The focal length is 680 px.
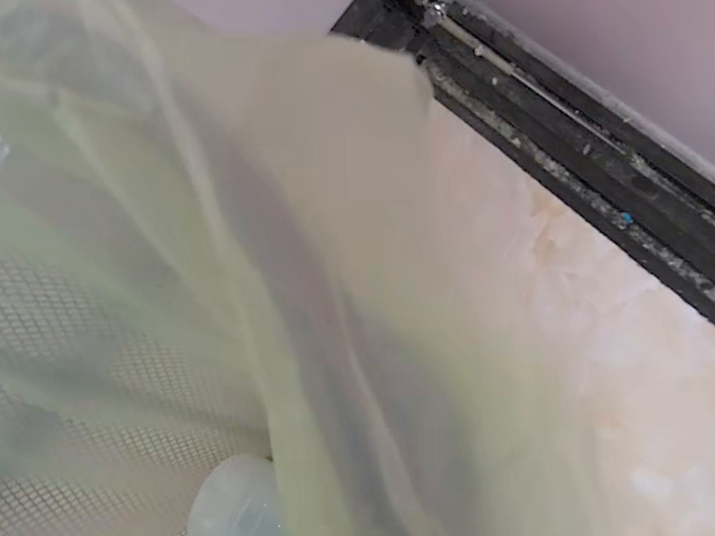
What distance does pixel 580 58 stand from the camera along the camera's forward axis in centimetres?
41.6

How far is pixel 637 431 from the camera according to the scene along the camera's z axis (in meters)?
0.312

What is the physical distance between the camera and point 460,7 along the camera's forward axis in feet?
1.588

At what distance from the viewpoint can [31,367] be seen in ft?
0.720

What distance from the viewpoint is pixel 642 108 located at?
397 mm

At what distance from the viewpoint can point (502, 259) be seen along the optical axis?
0.371m

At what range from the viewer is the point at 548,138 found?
0.404 metres

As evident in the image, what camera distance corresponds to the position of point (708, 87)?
1.065ft

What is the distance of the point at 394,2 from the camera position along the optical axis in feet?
1.608
